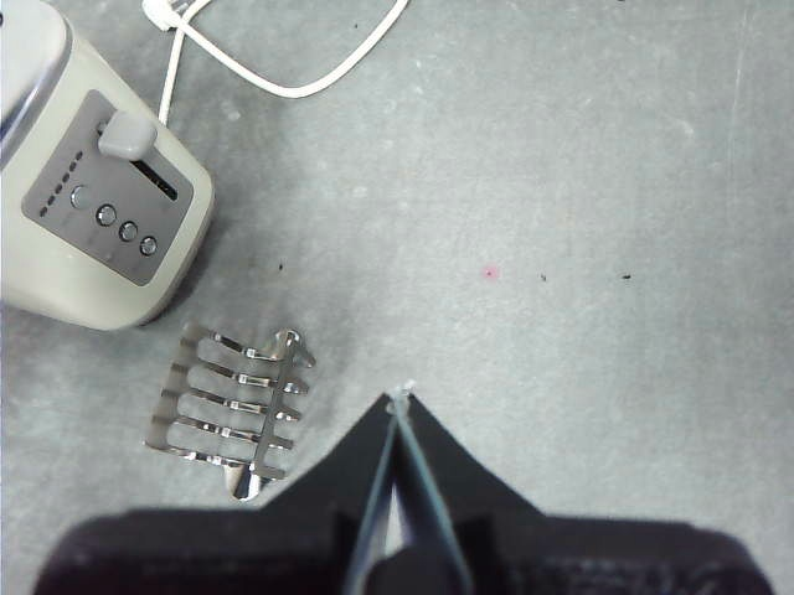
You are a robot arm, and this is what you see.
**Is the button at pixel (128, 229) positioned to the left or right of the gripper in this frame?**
left

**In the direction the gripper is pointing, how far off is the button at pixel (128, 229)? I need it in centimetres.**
23.0 centimetres

